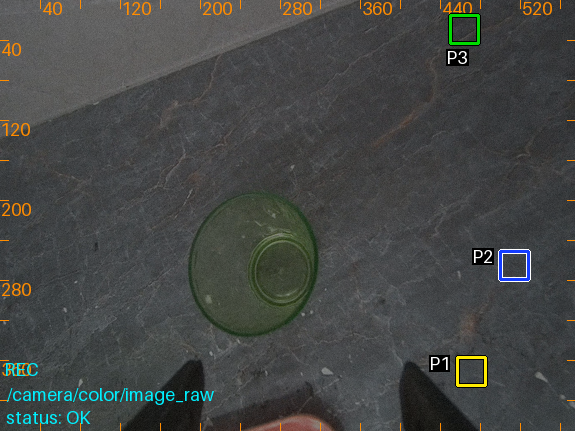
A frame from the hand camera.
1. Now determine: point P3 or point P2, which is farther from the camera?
Point P3 is more distant.
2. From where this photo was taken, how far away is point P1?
Its depth is about 21.1 cm.
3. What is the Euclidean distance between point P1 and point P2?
roughly 8.8 cm
